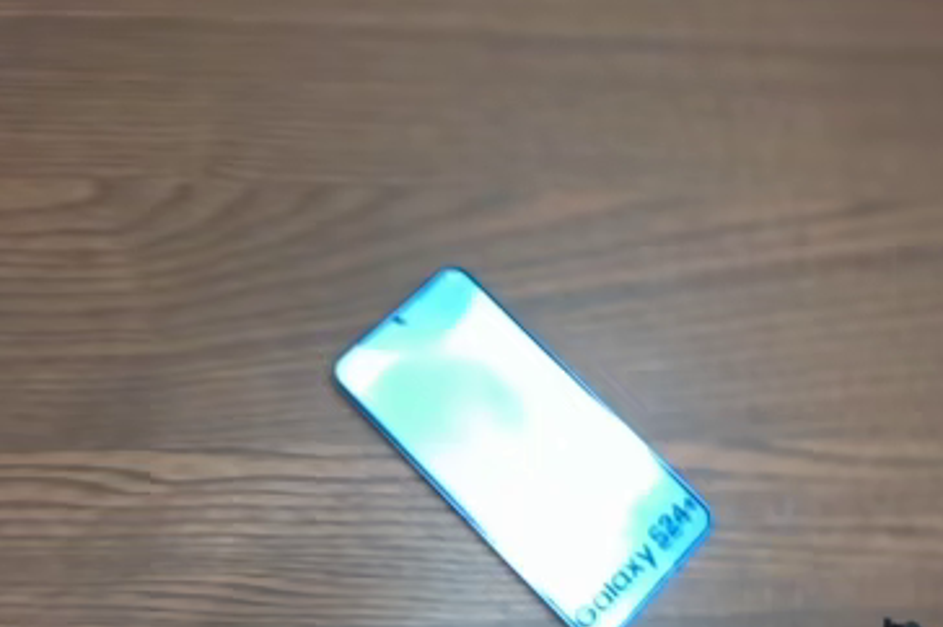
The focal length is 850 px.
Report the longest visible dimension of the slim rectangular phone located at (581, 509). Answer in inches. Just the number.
6.1
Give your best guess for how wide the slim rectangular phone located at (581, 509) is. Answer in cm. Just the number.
7.3
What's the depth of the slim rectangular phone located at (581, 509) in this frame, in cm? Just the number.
34.2
